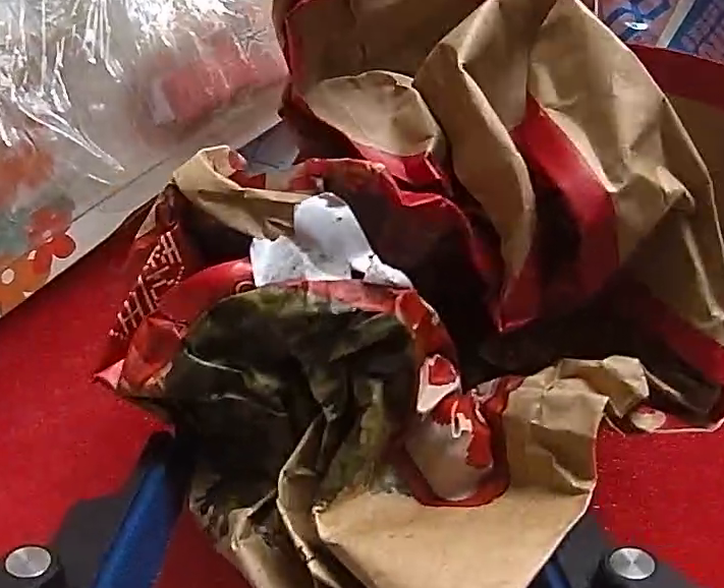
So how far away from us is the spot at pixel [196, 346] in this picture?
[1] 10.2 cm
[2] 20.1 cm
[1]

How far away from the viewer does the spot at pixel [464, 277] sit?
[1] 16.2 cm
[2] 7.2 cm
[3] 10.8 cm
[3]

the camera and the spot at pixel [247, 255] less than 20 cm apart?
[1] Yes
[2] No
[1]

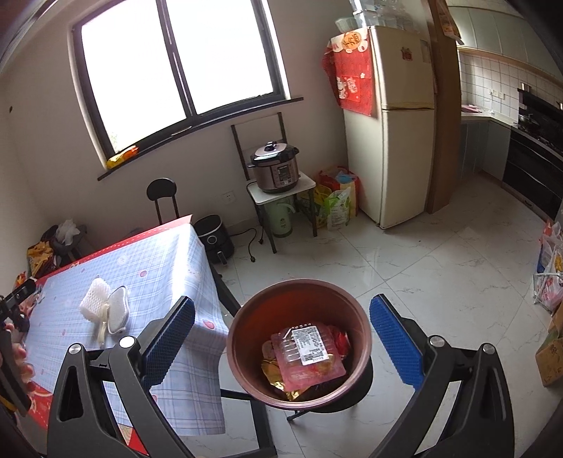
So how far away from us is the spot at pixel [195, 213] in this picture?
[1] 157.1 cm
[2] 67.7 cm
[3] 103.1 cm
[1]

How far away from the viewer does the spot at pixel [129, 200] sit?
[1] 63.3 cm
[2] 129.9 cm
[2]

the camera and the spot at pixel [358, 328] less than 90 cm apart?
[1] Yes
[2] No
[1]

